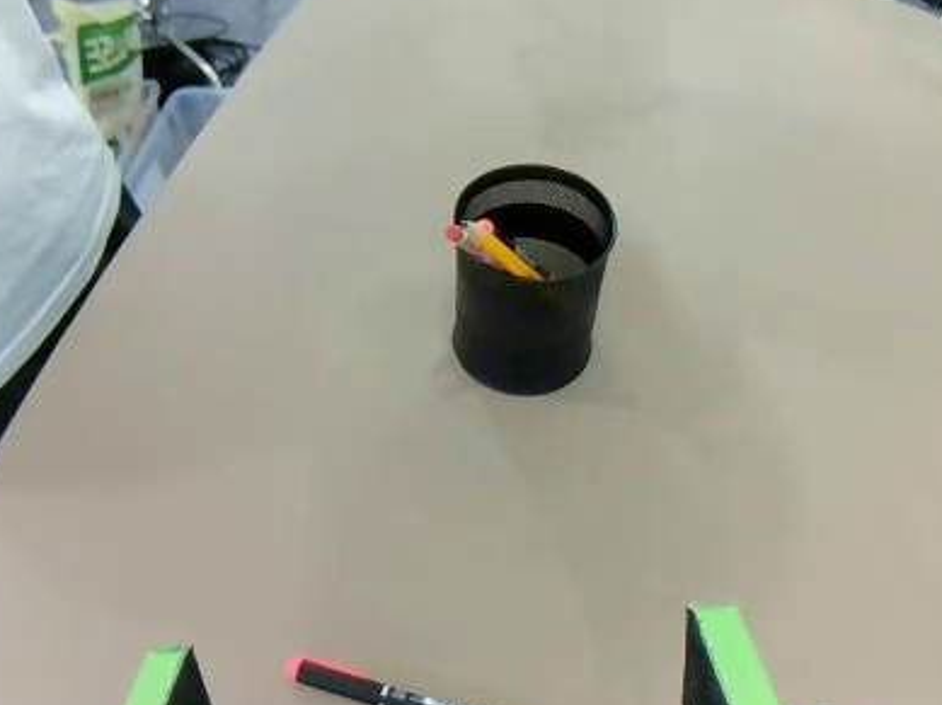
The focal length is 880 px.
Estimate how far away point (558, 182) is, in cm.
45.7
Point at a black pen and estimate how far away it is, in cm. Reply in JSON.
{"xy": [308, 672], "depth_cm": 40.4}
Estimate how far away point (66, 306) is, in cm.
68.5
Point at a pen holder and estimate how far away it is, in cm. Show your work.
Location: (521, 328)
Edge pixels: (533, 165), (533, 393)
Apparent size = 393 − 165 = 228 px
True size ≈ 12.6 cm
Depth = focal length × true size ÷ apparent size = 880 × 12.6 ÷ 228 = 48.6 cm
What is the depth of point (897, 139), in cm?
62.1
